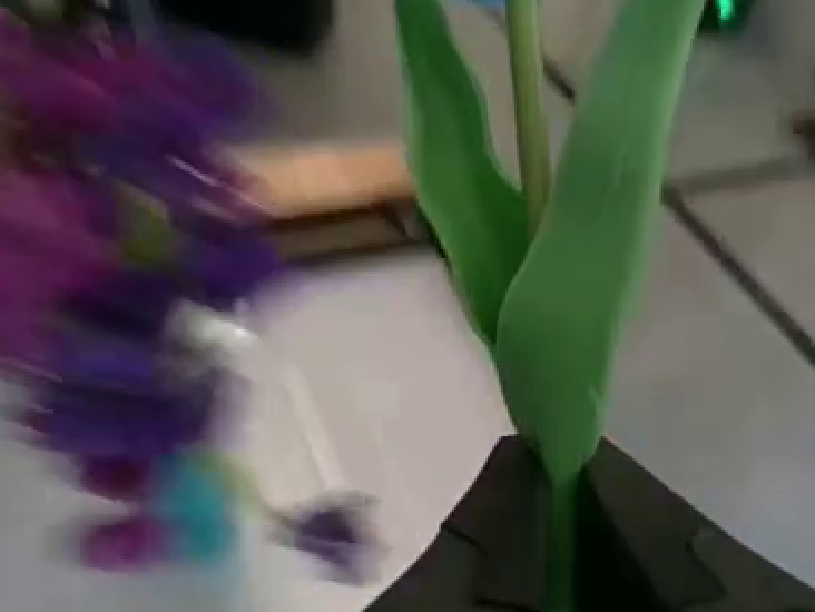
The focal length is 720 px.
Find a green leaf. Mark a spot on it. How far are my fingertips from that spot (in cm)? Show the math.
Where the fingertips would meet: at (539, 476), depth ≈ 10.9 cm
Green leaf: at (577, 279), depth ≈ 9.3 cm
Forward = object depth - fingertip depth = 9.3 - 10.9 = -1.6 cm
Right of the fingertips ≈ 0.3 cm
Down from the fingertips ≈ -2.8 cm
Distance = √(forward² + right² + down²) = √((-1.6)² + 0.3² + (-2.8)²) = 3.2 cm
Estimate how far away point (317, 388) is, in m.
0.559
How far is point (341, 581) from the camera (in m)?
0.464
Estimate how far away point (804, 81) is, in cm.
288.2
